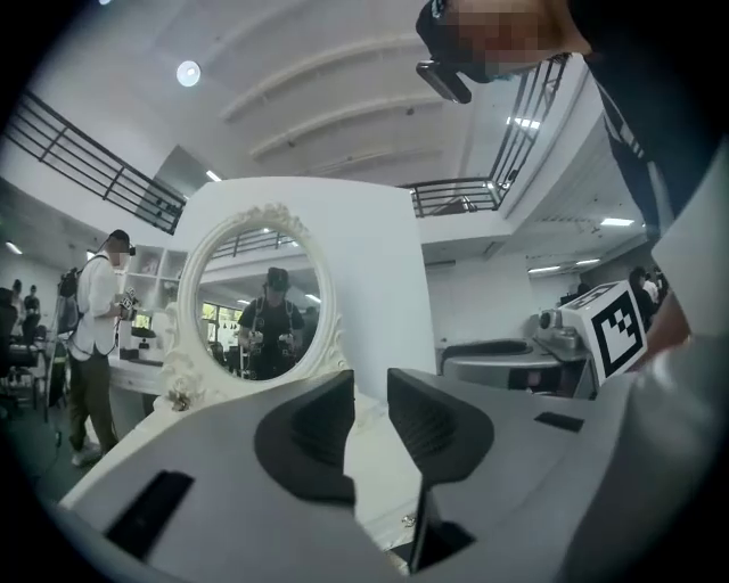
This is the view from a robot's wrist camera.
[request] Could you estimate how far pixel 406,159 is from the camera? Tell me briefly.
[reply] 155.4 inches from the camera.
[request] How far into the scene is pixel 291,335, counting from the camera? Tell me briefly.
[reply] Maybe 25.5 inches.
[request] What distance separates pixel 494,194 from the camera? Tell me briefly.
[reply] Looks like 96.4 inches.
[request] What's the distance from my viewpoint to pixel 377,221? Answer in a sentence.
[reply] It's about 41.9 inches away.
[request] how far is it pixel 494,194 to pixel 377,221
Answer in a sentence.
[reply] It's about 115.7 inches.
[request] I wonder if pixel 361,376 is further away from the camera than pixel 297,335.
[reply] yes
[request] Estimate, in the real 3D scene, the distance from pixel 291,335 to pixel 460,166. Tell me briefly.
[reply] Roughly 188.6 inches in a straight line.
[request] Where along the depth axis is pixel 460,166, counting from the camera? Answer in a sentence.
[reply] Pixel 460,166 sits about 129.1 inches away.
